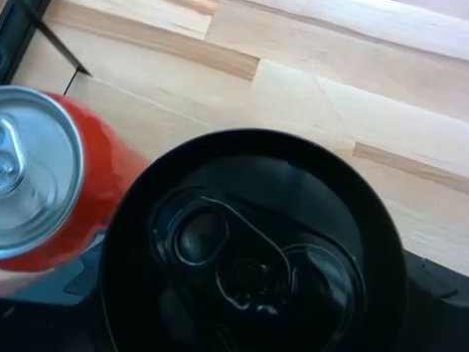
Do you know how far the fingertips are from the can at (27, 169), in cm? 7.0
